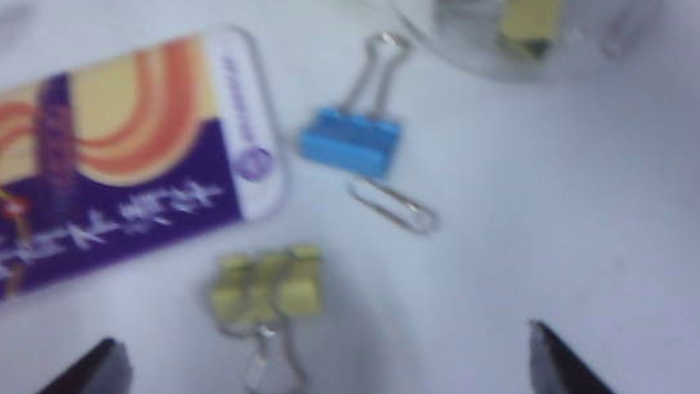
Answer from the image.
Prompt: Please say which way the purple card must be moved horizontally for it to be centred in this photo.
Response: right

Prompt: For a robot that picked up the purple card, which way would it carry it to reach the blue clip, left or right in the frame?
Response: right

